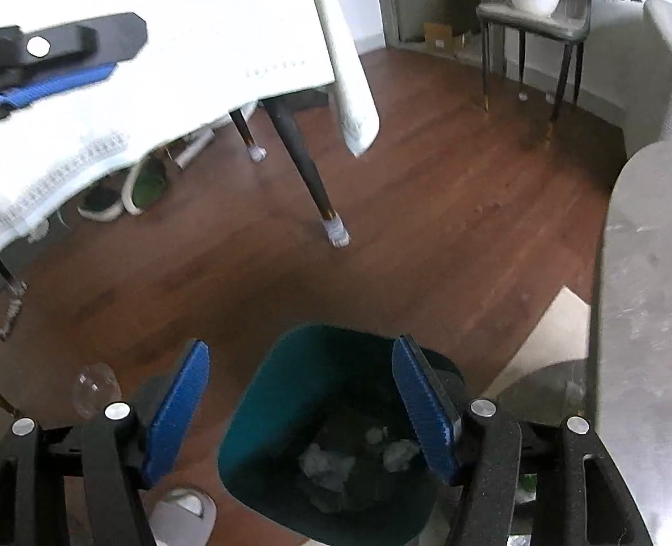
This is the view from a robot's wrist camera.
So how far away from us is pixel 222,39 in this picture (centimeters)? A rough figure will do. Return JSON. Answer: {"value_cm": 37}
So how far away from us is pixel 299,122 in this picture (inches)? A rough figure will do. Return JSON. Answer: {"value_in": 52}
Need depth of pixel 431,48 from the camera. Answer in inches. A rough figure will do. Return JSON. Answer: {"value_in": 70}
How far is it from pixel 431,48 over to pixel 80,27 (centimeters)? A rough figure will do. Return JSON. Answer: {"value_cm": 225}
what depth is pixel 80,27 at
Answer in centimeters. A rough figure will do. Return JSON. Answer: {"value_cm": 6}
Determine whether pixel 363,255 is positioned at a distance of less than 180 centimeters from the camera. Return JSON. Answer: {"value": true}
